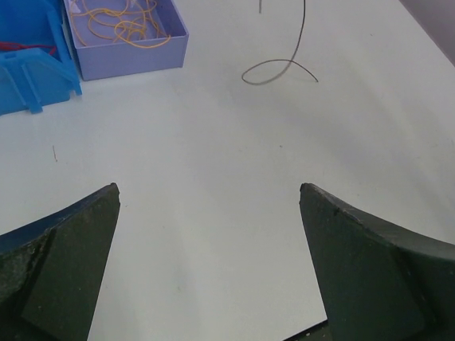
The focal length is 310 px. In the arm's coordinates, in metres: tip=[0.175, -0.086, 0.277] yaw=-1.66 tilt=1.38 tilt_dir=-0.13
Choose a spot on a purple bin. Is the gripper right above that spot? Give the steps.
Purple bin: pixel (103, 58)
Going straight down, the gripper lands at: (168, 269)
Gap right in the picture ~ -0.115 m
Gap up in the picture ~ 0.284 m
Picture right, in the arm's axes = (cos(yaw), sin(yaw)) = (cos(-1.66), sin(-1.66)) = (-0.089, -0.996)
Picture up, in the arm's axes = (-sin(yaw), cos(yaw)) = (0.996, -0.089)
Move = gap right * picture right + gap up * picture up = -0.115 * (-0.089, -0.996) + 0.284 * (0.996, -0.089) = (0.293, 0.089) m
Goal = tip + move = (0.175, -0.086) + (0.293, 0.089) = (0.468, 0.003) m
Distance to move = sqrt(0.293**2 + 0.089**2) = 0.306 m
Lined up (within 0.02 m)? 0.306 >= 0.02, so no
